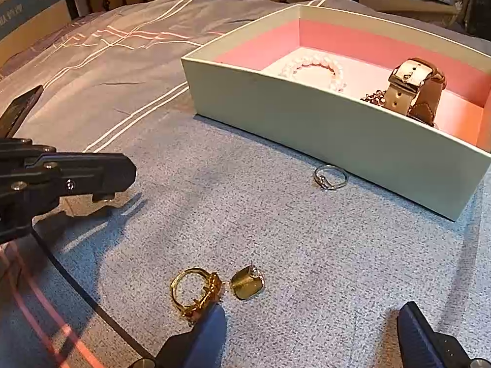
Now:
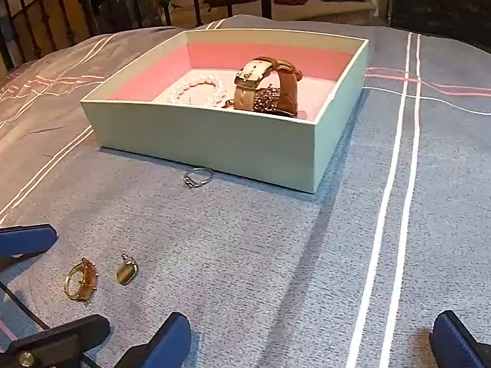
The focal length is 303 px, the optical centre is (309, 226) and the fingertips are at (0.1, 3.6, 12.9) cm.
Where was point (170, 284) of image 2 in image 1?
[307, 307]
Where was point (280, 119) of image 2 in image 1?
[444, 136]
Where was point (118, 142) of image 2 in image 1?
[223, 114]
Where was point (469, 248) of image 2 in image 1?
out of view
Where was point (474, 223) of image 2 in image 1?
out of view
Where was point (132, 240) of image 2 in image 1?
[252, 242]
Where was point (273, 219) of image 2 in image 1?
[420, 246]
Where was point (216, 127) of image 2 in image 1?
[366, 126]
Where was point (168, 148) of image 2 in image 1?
[292, 134]
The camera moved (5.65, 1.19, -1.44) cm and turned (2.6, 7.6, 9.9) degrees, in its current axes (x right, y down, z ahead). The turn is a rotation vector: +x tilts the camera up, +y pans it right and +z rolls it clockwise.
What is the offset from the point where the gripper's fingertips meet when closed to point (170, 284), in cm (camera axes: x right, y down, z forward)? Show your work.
Match in image 1: (307, 307)
Lens distortion: too large to triangulate
Depth by eye ~ 13.4 cm
Right of the camera ~ -6.7 cm
Down from the camera ~ 2.8 cm
Offset = (right, down, depth) - fingertips = (-6.7, 2.8, 13.4) - (0.1, 3.6, 12.9) = (-6.8, -0.8, 0.5) cm
If I closed now, would that point be between the fingertips? no
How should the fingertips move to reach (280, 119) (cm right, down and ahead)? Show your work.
Match in image 1: (444, 136)
Lens distortion: too large to triangulate
Depth by eye ~ 14.0 cm
Right of the camera ~ -1.4 cm
Down from the camera ~ -5.2 cm
Offset = (right, down, depth) - fingertips = (-1.4, -5.2, 14.0) - (0.1, 3.6, 12.9) = (-1.5, -8.8, 1.1) cm
If I closed now, would that point be between the fingertips? no
